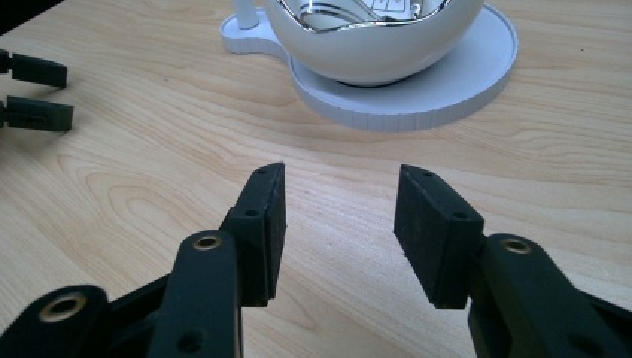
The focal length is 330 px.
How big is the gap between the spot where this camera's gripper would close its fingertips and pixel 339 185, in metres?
0.081

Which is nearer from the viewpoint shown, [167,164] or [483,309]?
[483,309]

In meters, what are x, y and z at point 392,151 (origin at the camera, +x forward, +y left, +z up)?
(0.202, -0.048, 0.017)

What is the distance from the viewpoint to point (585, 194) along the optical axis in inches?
6.47

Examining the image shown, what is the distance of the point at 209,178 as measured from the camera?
21.5cm

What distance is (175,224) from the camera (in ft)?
0.645

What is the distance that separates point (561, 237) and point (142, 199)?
24.0 cm

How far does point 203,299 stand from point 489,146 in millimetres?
188

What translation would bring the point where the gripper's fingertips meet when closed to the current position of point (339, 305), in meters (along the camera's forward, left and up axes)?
(0.040, -0.002, -0.053)

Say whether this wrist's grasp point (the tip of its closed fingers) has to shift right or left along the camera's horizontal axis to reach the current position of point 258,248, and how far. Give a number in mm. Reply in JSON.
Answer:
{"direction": "left", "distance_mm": 22}

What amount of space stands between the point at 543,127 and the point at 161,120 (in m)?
0.272

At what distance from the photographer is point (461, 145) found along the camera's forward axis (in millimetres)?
196

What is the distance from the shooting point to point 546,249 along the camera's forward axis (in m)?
0.151

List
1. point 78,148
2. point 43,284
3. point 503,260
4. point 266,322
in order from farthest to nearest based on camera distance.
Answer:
point 78,148, point 43,284, point 266,322, point 503,260

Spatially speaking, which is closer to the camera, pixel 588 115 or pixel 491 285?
pixel 491 285

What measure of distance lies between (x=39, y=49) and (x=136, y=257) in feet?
1.204

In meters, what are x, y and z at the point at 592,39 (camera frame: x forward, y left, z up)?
(0.234, -0.202, 0.101)

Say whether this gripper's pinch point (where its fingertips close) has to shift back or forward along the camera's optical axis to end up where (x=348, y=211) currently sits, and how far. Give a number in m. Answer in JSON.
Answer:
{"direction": "forward", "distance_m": 0.070}

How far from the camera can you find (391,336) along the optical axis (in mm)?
140

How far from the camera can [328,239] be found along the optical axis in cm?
17.3

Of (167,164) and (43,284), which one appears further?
(167,164)

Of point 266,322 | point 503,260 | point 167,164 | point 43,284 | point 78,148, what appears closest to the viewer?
point 503,260

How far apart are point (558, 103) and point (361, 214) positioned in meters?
0.147

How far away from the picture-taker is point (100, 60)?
34.7 centimetres

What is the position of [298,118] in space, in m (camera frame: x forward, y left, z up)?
(0.235, 0.012, 0.043)

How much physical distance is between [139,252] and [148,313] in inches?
5.60

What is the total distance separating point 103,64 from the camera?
0.340m
